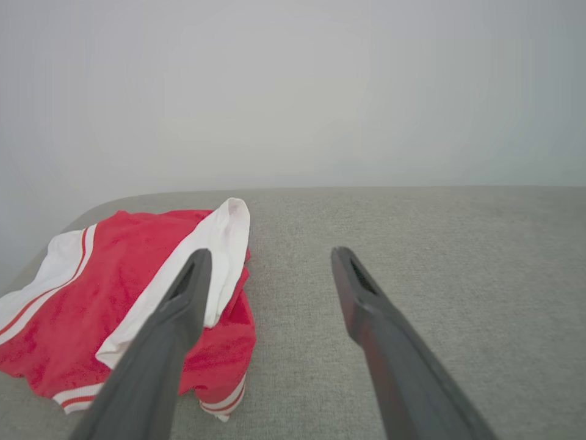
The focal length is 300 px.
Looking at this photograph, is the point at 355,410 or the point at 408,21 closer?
the point at 355,410

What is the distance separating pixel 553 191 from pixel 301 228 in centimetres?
36.5

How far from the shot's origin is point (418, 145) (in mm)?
573

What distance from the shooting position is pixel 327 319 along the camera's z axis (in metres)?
0.24

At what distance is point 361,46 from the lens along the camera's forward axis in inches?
18.71

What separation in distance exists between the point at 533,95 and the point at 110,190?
81.4 centimetres

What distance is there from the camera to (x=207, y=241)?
23.9 centimetres

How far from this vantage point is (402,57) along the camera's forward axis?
49.0 cm

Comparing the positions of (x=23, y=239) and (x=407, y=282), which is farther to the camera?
(x=23, y=239)

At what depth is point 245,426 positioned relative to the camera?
185mm

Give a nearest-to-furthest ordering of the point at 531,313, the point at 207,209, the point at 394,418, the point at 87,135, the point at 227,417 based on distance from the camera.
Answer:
the point at 394,418 → the point at 227,417 → the point at 531,313 → the point at 207,209 → the point at 87,135

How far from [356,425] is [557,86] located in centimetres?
66.3

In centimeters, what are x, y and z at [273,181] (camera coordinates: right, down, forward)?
(-3.9, -7.4, 58.3)

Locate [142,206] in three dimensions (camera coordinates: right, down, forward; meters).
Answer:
(-0.215, -0.019, 0.418)

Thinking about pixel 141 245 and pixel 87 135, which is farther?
pixel 87 135

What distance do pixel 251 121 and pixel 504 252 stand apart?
405mm

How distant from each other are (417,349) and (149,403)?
5.6cm

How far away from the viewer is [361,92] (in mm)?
512

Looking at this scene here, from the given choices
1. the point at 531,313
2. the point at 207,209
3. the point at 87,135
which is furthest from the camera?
the point at 87,135

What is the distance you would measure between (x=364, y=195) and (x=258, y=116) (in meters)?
0.24

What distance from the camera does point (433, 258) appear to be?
300 mm

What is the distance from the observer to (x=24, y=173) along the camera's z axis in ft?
1.82

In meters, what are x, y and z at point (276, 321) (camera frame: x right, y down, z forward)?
(-0.014, 0.081, 0.243)
